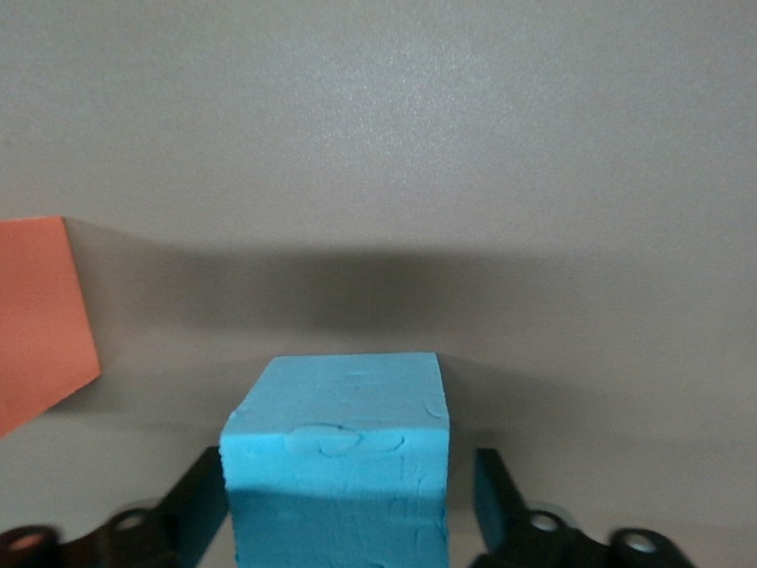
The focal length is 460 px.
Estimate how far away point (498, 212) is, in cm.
15.9
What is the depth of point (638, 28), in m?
0.145
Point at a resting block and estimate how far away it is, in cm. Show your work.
Location: (335, 446)
Endpoints: (222, 460), (447, 460)
Apparent size = 447 − 222 = 225 px
True size ≈ 5.8 cm
Distance = focal length × true size / apparent size = 460 × 5.8 / 225 = 11.9 cm
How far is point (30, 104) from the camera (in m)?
0.157
